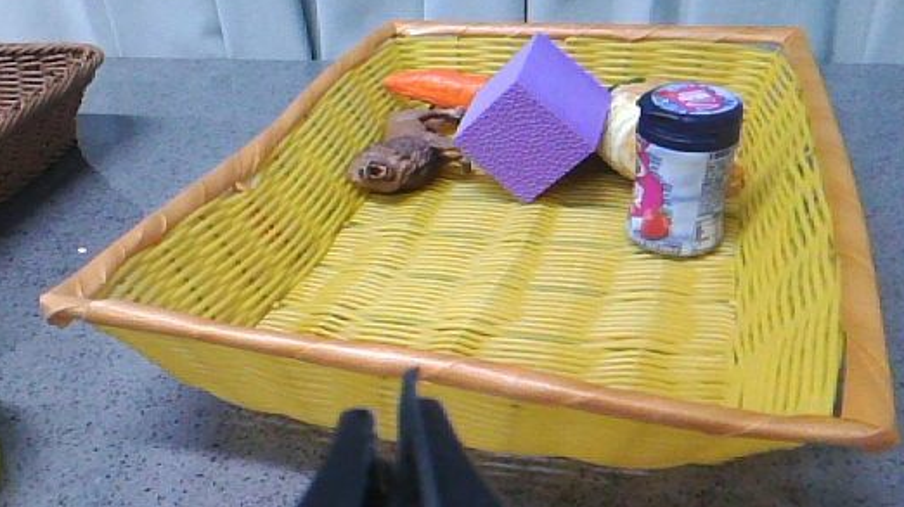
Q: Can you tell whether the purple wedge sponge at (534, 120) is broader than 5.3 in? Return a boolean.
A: False
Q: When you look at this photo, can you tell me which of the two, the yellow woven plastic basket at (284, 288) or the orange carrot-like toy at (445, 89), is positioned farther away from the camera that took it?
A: The orange carrot-like toy.
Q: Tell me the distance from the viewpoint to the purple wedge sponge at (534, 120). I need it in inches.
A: That's 18.3 in.
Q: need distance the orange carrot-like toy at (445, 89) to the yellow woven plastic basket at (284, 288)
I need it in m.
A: The distance is about 0.196 m.
